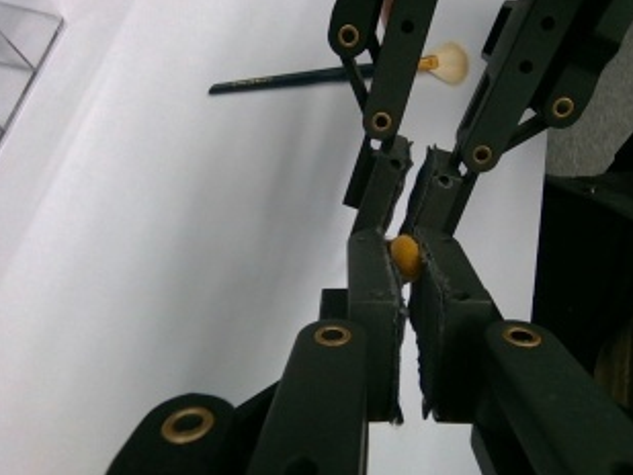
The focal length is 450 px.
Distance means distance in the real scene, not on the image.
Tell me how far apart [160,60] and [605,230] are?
0.355 meters

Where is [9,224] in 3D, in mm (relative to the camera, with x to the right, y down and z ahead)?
(-162, -7, 253)

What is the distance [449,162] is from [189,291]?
0.163m

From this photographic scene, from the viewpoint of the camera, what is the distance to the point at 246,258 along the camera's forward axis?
0.246m

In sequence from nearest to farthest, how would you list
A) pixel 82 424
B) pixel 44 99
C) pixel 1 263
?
pixel 82 424 → pixel 1 263 → pixel 44 99

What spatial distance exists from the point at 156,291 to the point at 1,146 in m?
0.125

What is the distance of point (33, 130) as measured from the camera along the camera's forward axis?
0.882 ft

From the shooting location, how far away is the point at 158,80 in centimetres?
27.8

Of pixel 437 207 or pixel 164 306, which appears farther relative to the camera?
pixel 164 306

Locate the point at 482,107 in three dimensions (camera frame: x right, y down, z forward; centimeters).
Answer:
(4.4, -3.4, 11.3)

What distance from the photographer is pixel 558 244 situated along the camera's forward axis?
353 mm

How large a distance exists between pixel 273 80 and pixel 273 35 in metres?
0.036

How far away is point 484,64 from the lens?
283 millimetres

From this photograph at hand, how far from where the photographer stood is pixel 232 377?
0.228 metres

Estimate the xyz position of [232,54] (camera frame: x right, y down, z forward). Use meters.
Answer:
(-0.052, -0.115, 0.284)

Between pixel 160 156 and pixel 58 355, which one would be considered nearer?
pixel 58 355

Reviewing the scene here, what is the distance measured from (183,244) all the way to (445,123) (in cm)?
17.0

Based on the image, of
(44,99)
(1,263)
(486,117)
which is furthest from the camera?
(44,99)

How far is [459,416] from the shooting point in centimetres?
7.7

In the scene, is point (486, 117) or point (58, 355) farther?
point (58, 355)

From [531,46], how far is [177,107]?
8.61 inches

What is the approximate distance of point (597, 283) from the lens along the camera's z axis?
325mm

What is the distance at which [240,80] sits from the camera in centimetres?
27.7
